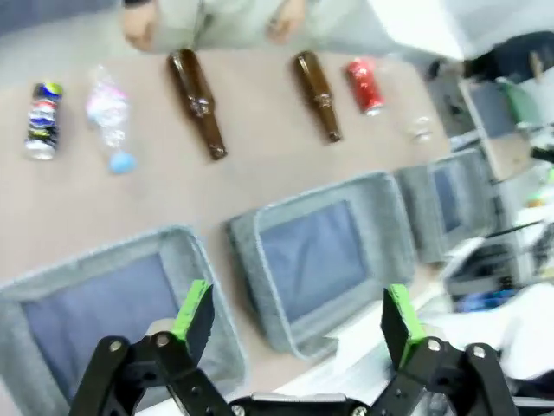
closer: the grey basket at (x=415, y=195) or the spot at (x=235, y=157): the spot at (x=235, y=157)
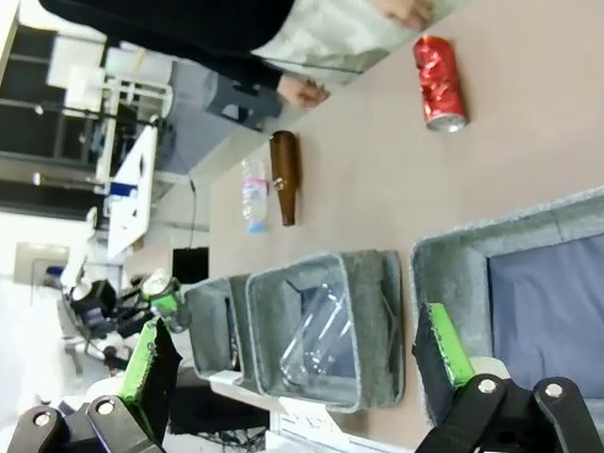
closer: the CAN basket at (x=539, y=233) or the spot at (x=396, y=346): the CAN basket at (x=539, y=233)
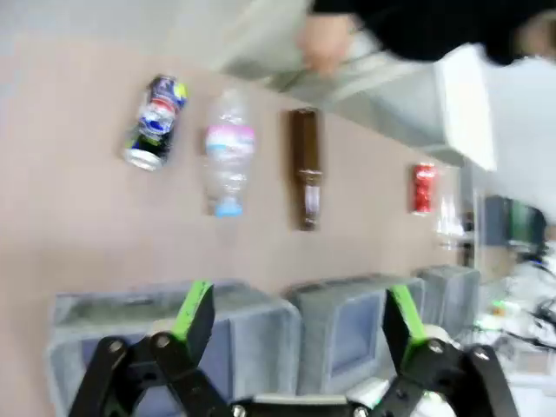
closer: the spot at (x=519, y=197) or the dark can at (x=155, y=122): the dark can at (x=155, y=122)
